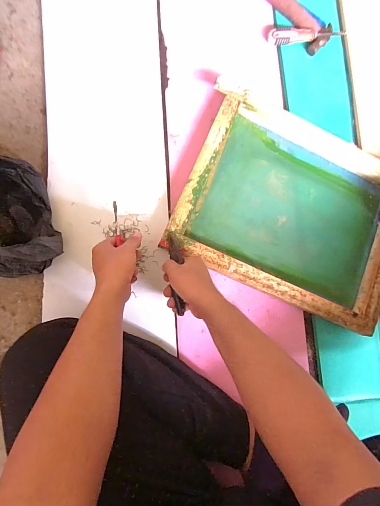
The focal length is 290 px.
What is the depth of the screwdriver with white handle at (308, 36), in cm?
66.2
